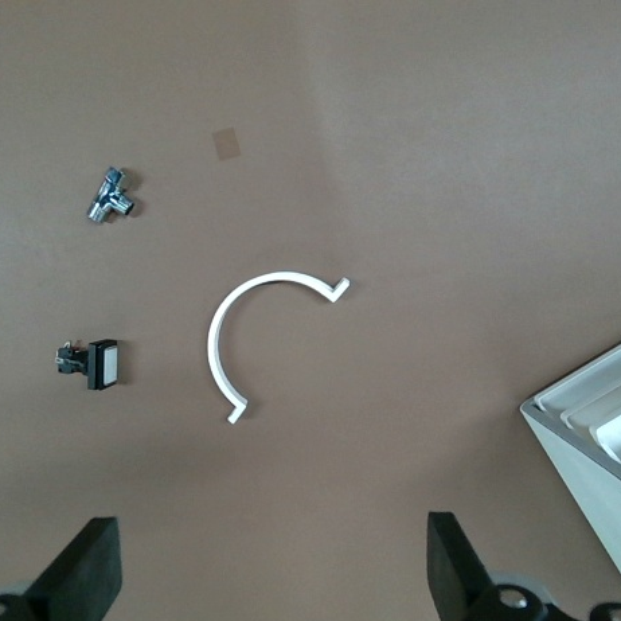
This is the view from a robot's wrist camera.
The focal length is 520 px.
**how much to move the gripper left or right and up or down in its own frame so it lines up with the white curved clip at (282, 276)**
Left by 1.9 cm, up by 8.3 cm.

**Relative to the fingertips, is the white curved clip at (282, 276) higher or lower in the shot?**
Higher.

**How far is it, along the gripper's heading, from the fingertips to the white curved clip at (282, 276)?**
Roughly 40.4 cm.

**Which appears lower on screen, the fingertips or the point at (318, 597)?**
The point at (318, 597).

